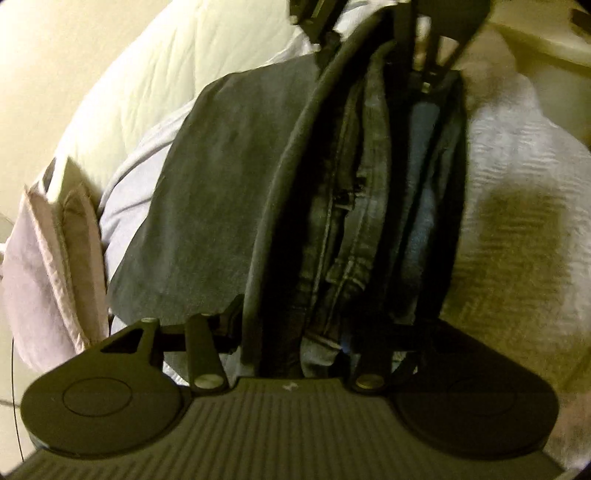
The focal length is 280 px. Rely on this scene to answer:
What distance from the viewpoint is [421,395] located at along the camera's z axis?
2.01 inches

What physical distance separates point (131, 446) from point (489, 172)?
215 millimetres

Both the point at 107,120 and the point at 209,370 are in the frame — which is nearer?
the point at 209,370

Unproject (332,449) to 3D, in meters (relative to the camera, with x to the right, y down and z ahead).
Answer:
(0.008, 0.040, 0.041)

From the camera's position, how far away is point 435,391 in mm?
51

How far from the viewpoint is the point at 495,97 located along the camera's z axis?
0.152m

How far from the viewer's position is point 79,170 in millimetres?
514

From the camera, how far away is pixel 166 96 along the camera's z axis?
1.260 feet

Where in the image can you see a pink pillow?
(48, 266)

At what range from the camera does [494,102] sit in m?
0.152

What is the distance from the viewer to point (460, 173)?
15.4 cm

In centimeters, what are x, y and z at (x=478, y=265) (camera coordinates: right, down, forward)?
(11.2, 1.7, 13.7)

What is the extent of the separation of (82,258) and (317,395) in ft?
2.177

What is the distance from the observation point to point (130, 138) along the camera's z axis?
43.8 cm

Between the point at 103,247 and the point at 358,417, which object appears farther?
the point at 103,247

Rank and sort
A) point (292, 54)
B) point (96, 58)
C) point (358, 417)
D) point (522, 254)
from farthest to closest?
point (96, 58) > point (292, 54) > point (522, 254) > point (358, 417)

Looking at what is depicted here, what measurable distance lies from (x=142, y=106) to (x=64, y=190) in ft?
1.141

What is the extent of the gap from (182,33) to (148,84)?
0.353 ft
